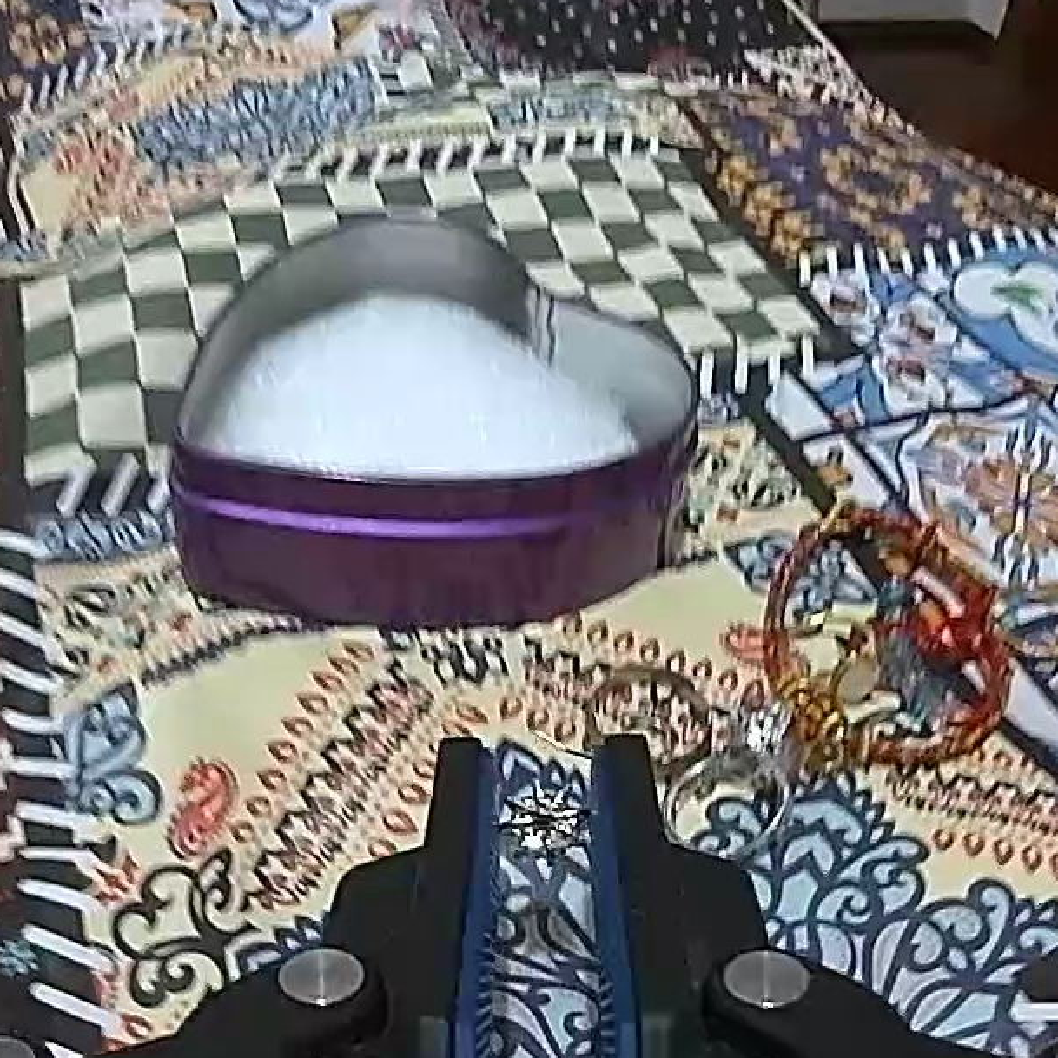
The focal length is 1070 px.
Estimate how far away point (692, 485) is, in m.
0.234
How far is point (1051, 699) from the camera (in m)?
0.193
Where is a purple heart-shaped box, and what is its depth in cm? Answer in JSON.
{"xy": [405, 555], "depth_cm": 18.2}
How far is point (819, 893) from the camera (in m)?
0.153
